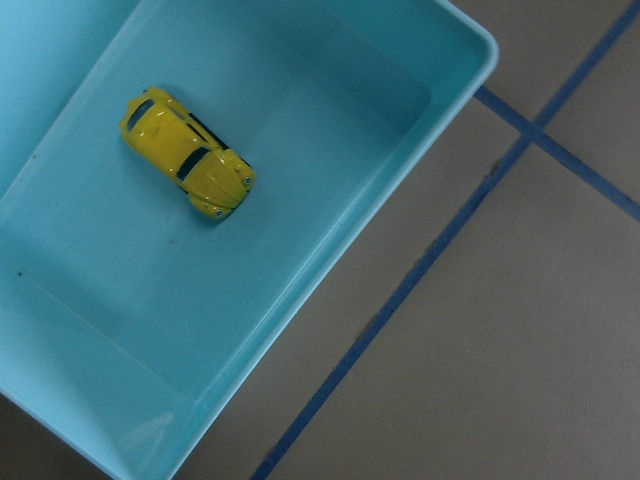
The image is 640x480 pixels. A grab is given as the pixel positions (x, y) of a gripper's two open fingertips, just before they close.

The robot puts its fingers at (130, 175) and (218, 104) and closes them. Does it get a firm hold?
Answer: Yes

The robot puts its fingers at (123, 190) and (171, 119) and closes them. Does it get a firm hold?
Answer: No

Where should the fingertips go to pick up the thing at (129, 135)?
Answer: [[158, 184], [217, 115]]

